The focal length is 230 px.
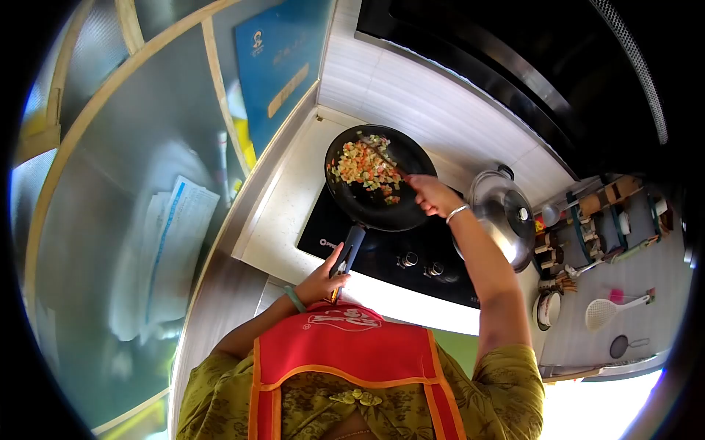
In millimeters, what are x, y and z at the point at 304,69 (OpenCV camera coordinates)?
(-139, -379, 508)

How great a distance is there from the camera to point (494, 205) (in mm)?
576

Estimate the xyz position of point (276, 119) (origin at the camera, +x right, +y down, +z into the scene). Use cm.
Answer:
(-19.6, -22.6, 50.2)

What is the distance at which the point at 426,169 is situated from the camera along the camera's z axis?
630 millimetres

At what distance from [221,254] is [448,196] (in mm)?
519

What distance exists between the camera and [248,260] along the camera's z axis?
585mm

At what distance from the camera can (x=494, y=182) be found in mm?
659

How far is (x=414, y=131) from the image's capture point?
30.65 inches

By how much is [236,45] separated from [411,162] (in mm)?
559

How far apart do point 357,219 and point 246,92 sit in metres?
0.369

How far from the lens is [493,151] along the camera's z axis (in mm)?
721

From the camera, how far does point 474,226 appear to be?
1.218 feet

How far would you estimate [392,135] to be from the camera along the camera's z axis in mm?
691

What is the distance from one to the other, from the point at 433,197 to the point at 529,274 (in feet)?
2.785

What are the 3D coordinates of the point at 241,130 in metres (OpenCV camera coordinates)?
(-0.216, -0.150, 0.366)

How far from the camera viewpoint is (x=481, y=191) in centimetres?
62.7

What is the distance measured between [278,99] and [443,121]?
535 millimetres
